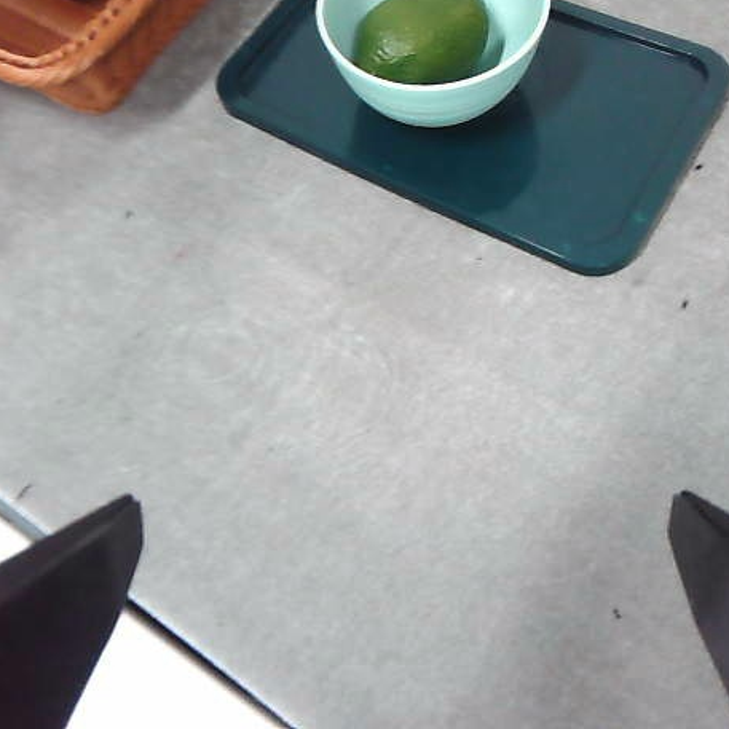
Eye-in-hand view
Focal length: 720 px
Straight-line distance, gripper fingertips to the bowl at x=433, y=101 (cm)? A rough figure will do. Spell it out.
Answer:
Twenty-eight centimetres.
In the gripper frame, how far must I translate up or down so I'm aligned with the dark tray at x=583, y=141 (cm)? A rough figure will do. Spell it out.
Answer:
Three centimetres up.
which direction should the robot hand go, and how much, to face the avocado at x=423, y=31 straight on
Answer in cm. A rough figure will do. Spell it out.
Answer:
One centimetre to the right / nine centimetres up.
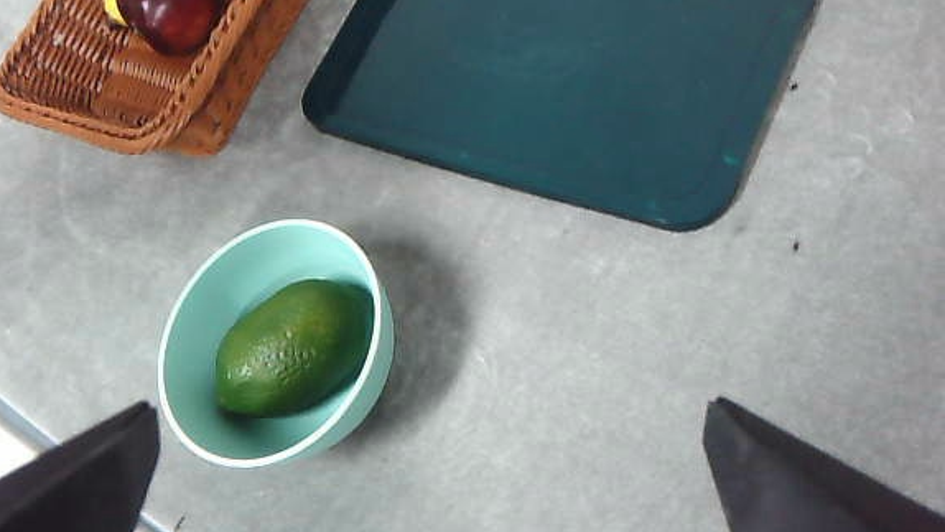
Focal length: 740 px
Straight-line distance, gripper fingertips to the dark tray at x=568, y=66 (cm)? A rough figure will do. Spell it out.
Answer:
Thirty-two centimetres.
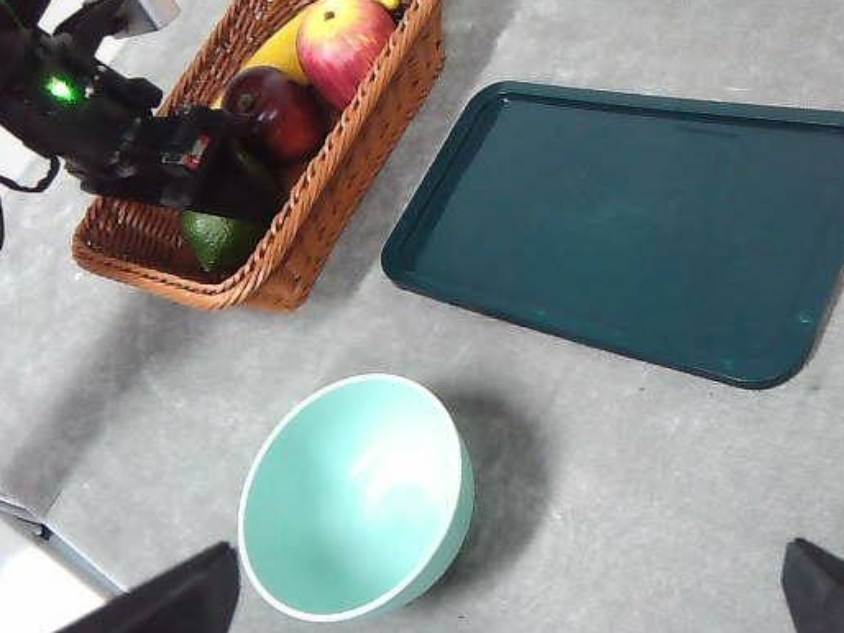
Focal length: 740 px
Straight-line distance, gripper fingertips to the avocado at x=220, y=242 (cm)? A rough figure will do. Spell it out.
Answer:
Forty-three centimetres.
